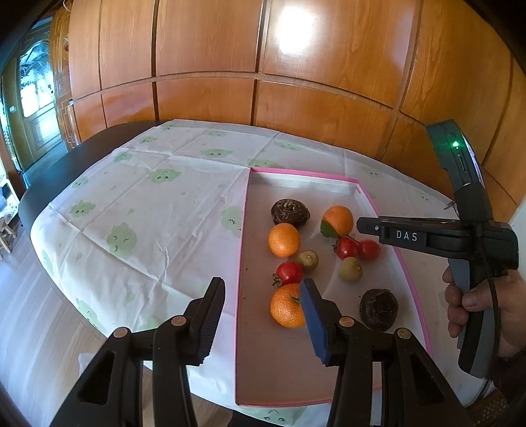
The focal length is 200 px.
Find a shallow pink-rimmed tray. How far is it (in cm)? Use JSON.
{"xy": [278, 370], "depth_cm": 14.2}
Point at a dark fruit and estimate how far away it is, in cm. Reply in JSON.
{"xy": [378, 304], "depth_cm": 16.3}
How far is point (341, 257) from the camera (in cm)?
22.2
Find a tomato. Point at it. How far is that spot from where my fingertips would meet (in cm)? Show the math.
Where the fingertips would meet: pixel (261, 281), depth ≈ 13.1 cm
Tomato: pixel (289, 272), depth ≈ 18.8 cm
Ahead = object depth − fingertip depth = 18.8 − 13.1 = 5.7 cm
Right of the fingertips ≈ 2.6 cm
Down from the fingertips ≈ 0.6 cm
Distance = √(ahead² + right² + down²) = √(5.7² + 2.6² + 0.6²) = 6.3 cm
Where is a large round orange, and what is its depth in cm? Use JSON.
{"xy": [285, 309], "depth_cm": 15.2}
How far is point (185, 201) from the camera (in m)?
0.283
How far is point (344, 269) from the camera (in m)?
0.200
